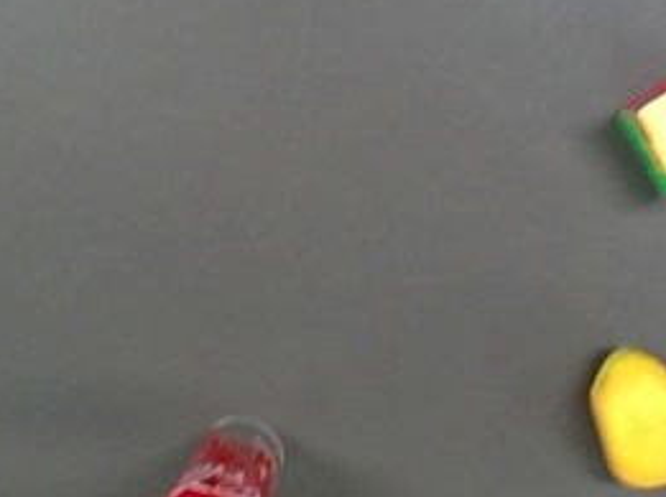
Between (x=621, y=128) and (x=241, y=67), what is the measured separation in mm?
223

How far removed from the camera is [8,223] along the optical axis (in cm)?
59.8

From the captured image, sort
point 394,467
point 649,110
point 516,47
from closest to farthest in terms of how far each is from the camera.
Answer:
point 649,110 < point 516,47 < point 394,467

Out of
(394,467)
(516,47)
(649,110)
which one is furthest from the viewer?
(394,467)

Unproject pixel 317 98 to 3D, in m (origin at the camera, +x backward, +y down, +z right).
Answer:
(-0.578, -0.087, -0.009)

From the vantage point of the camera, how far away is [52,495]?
62.0 cm

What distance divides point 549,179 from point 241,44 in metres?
0.196

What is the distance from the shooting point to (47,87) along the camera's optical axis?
586mm

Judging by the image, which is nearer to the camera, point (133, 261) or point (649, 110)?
point (649, 110)

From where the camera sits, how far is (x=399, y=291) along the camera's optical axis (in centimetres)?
59.0

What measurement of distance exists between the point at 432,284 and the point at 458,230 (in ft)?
0.116

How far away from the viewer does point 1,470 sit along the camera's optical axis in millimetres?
620

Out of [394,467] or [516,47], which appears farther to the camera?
[394,467]

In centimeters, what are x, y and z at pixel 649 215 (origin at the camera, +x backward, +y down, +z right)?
(-57.5, -1.9, 18.6)

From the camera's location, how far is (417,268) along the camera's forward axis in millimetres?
587

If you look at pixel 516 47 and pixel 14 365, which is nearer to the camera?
pixel 516 47

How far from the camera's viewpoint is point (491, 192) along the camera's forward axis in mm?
579

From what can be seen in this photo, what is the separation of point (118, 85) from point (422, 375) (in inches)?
9.84

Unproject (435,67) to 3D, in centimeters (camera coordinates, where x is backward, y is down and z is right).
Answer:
(-57.1, -10.4, 5.9)

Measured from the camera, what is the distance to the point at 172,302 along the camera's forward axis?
599 millimetres

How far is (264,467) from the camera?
0.566m

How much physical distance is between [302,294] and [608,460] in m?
0.204

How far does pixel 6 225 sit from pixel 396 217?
0.772 feet
